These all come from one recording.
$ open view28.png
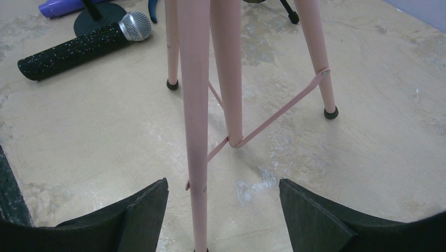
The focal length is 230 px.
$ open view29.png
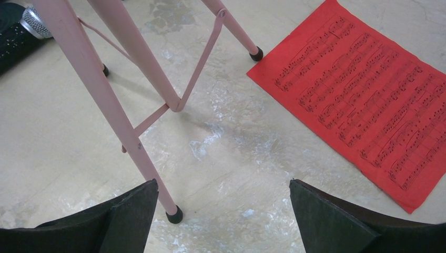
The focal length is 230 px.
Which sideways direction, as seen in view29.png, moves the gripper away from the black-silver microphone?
right
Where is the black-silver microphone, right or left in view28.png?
left
